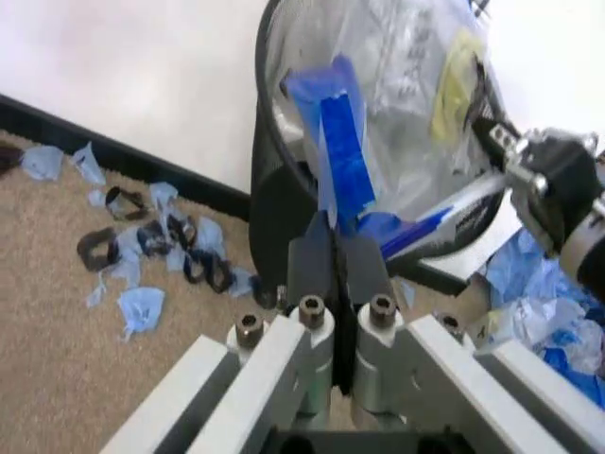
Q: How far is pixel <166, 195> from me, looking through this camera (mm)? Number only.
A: 553
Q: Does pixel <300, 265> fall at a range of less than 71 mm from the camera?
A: no
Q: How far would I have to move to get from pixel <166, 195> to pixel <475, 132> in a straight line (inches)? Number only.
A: 19
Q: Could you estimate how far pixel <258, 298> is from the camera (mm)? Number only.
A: 553
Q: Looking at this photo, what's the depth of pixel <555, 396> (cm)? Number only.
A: 6
